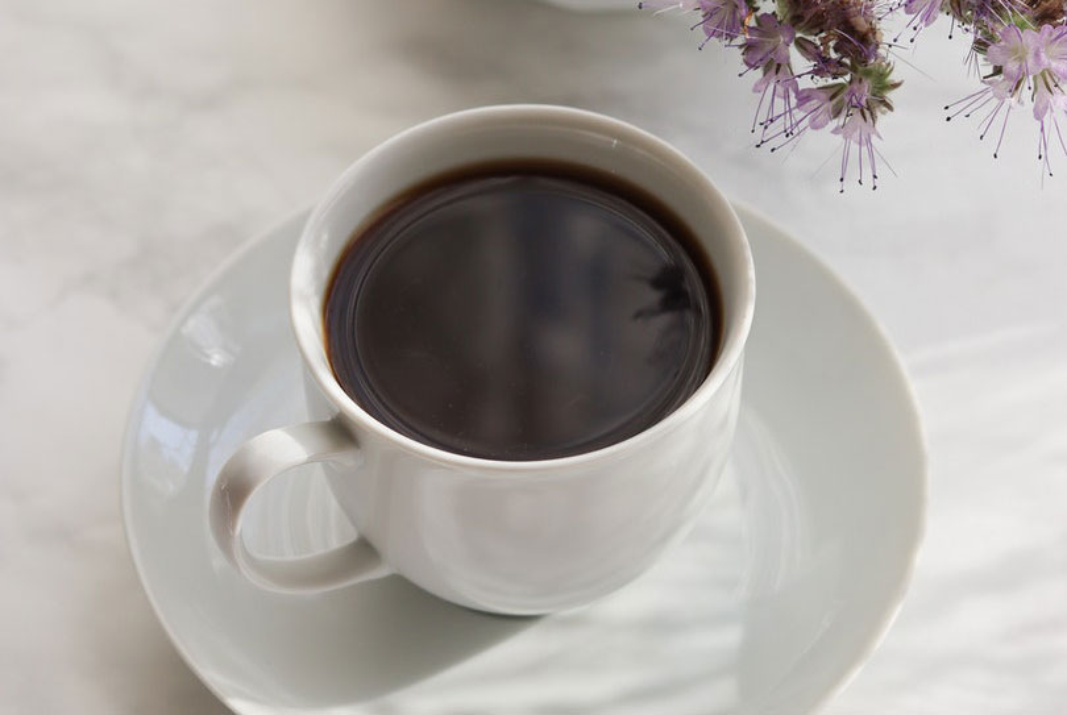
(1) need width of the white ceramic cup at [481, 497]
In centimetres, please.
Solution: approximately 8.2 centimetres
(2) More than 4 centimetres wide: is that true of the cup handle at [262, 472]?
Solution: no
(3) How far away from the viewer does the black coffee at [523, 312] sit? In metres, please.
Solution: approximately 0.369 metres
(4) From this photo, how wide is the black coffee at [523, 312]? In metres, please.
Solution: approximately 0.072 metres
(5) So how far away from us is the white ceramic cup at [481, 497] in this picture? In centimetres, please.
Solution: approximately 33.5 centimetres
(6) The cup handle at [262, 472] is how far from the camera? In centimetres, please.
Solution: approximately 33.4 centimetres
